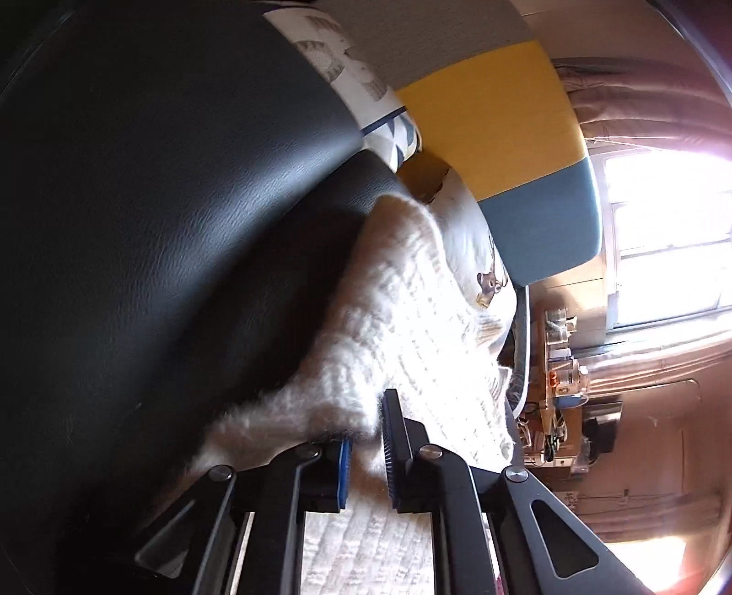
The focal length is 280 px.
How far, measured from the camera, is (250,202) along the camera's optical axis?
4.69 inches

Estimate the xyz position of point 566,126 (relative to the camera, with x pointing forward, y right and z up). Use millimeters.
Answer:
(483, 554, 536)

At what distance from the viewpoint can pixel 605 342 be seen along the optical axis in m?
1.271

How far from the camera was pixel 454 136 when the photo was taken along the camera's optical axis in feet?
1.948

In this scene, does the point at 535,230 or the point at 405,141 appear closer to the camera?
the point at 405,141

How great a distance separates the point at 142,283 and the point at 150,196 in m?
0.037

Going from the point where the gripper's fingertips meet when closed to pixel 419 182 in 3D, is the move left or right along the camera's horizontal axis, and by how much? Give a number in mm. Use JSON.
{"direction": "right", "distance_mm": 139}

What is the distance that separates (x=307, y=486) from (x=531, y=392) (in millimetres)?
1253

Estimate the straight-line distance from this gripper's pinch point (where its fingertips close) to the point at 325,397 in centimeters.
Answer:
3.0

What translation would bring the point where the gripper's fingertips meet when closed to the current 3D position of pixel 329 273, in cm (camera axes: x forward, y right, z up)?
(2.4, -2.0, 6.1)

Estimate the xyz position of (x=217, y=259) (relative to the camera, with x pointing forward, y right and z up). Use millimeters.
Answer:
(106, -63, 26)

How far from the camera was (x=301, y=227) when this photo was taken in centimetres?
14.8

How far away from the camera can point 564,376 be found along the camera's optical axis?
1.165m

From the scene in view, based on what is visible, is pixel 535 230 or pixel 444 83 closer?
pixel 444 83

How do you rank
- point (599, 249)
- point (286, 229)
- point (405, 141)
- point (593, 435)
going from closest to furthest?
point (286, 229), point (405, 141), point (599, 249), point (593, 435)

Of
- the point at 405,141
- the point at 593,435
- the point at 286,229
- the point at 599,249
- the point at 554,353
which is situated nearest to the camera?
the point at 286,229

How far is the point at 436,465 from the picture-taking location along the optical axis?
70 mm

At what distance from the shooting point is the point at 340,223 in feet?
0.561

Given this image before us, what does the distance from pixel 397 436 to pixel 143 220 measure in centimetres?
12.3

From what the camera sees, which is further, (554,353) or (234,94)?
(554,353)

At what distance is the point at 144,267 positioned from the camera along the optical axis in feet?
0.260

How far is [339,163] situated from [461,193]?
0.564 meters

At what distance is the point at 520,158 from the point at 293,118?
716mm

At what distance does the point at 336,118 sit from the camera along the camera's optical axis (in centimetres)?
18.0

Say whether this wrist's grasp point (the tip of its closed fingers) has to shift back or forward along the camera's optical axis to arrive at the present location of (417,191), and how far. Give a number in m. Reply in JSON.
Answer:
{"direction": "forward", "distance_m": 0.526}

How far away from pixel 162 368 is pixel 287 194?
0.108m

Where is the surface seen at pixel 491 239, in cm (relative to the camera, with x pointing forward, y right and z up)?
(68.1, 33.9, 21.8)
